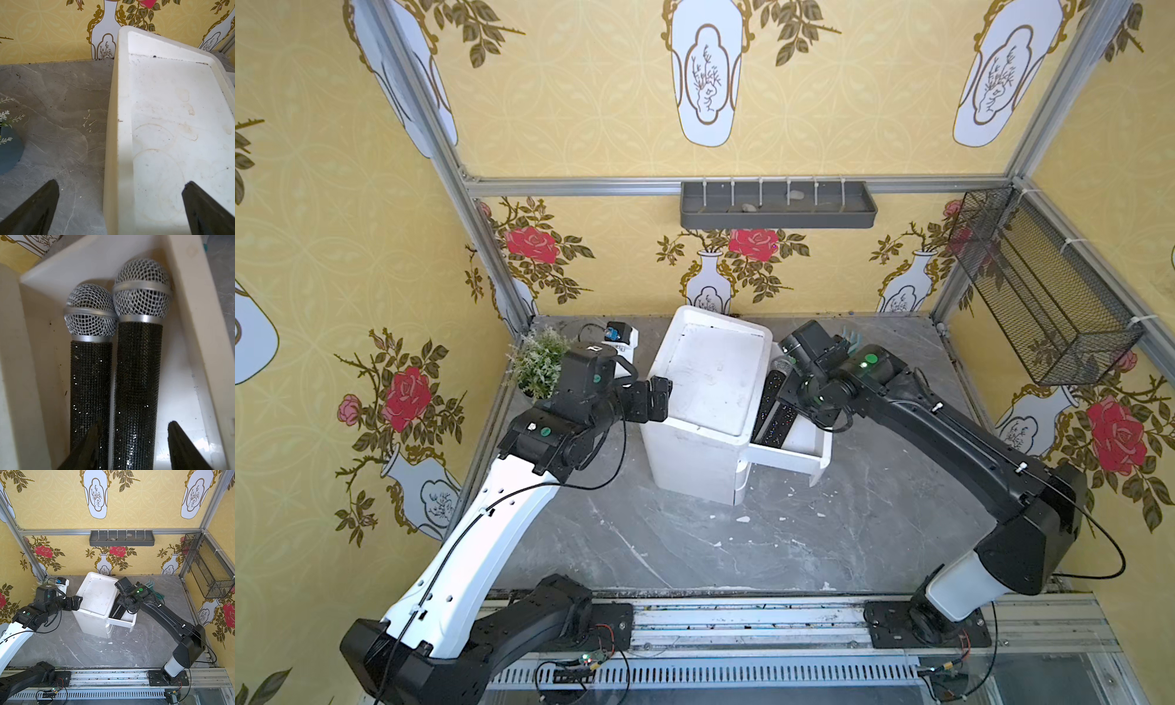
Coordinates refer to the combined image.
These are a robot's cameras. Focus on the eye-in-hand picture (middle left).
**How far left/right must the TCP travel to sit in line with the drawer at pixel 203,337? No need to be exact.**
4 centimetres right

**Forward gap along the approach axis between gripper tips and the drawer at pixel 203,337? No need to be exact.**
1 centimetre

**Find how much the drawer at pixel 203,337 is above or below the end effector axis, per the wrist camera. No need to be exact.**
6 centimetres up

